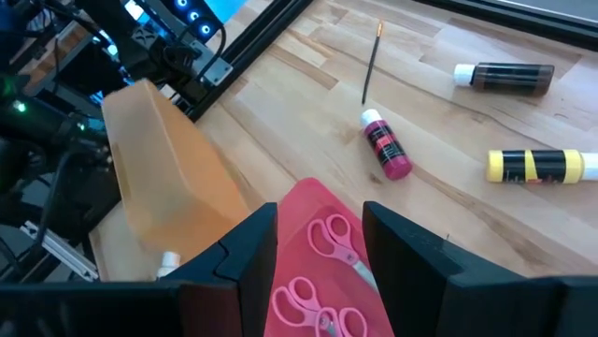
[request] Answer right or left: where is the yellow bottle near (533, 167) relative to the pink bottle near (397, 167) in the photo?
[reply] right
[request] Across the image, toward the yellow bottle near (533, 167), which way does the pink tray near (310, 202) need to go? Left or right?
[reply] right
